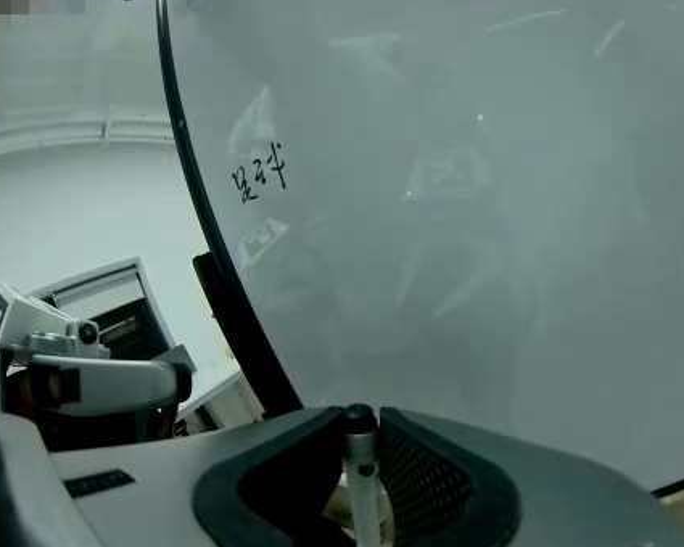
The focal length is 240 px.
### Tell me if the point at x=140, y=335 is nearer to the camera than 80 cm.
no

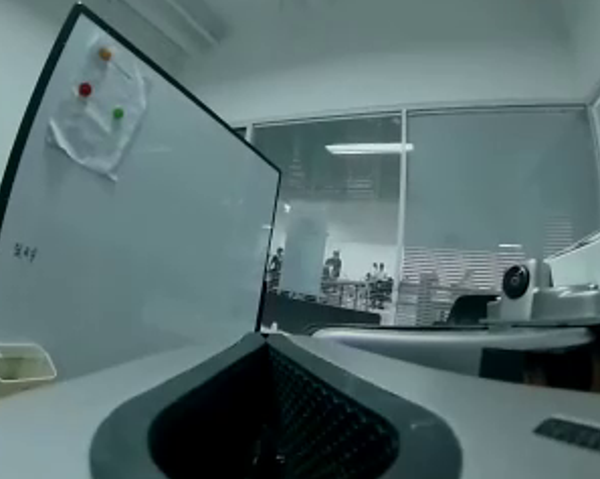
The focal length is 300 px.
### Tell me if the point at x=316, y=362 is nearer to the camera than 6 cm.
no

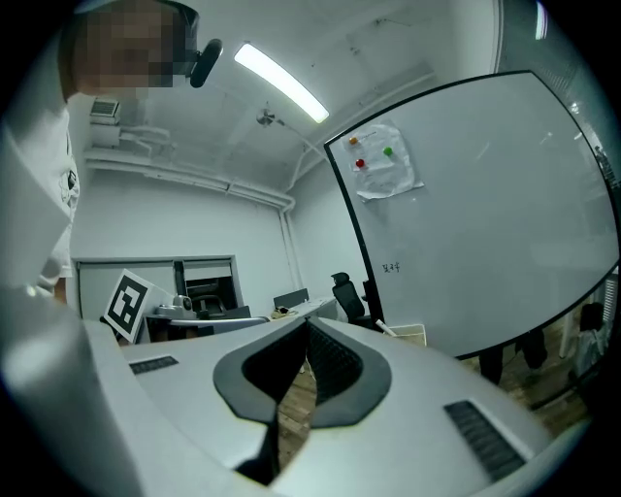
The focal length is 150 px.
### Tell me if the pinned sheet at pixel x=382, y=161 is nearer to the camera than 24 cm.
no

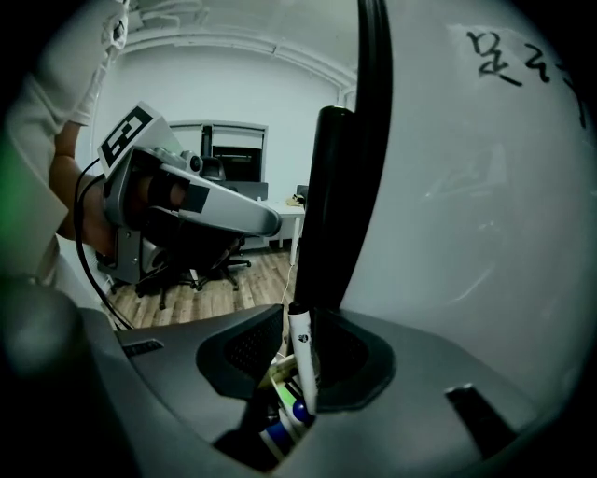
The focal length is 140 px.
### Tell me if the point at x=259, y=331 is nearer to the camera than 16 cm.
yes

